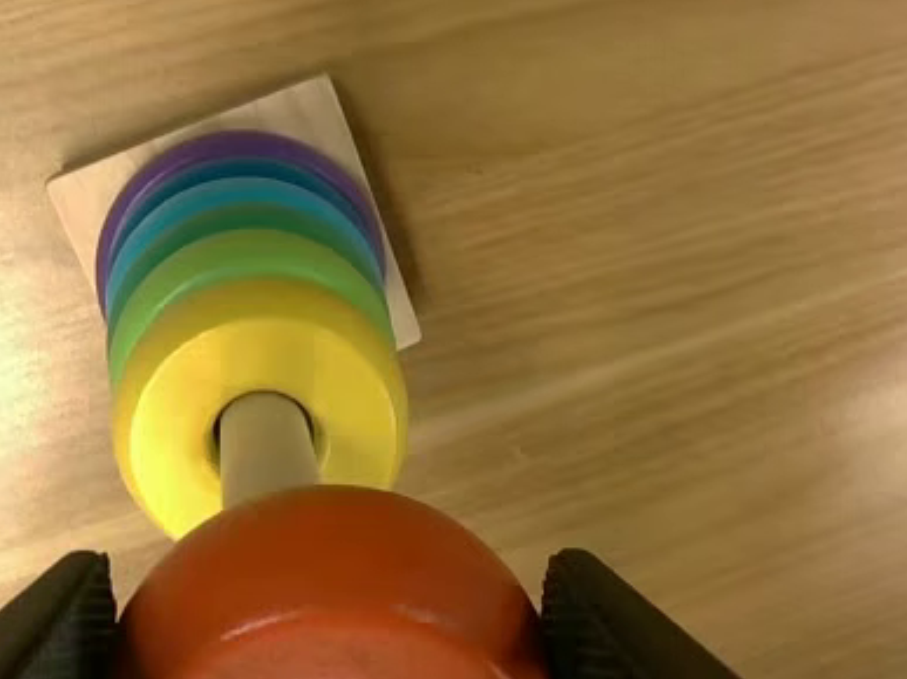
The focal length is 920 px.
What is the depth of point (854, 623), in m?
0.349
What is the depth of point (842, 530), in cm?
33.6
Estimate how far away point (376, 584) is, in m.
0.077
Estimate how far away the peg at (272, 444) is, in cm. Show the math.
Real span ≈ 1.4 cm
Opposite edges: (218, 455), (310, 437)
Apparent span = √((310 - 218)² + (455 - 437)²) = 94 px
Distance from the camera = focal length · real span / apparent span = 920 · 1.4 / 94 = 13.7 cm
